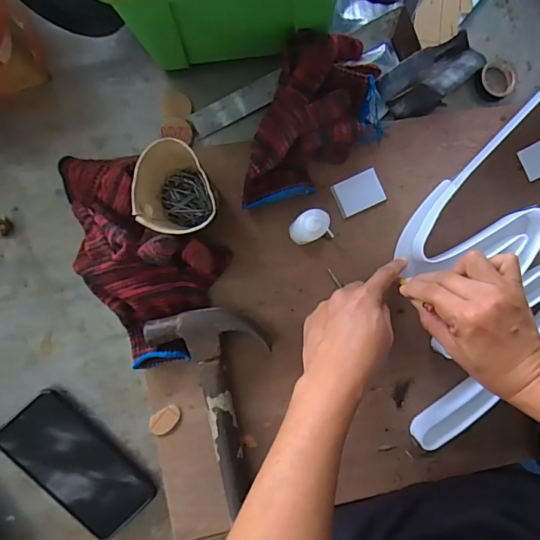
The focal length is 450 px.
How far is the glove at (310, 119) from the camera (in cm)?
47.2
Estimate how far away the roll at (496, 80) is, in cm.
52.6
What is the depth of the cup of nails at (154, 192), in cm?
44.1
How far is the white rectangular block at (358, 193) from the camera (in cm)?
50.5
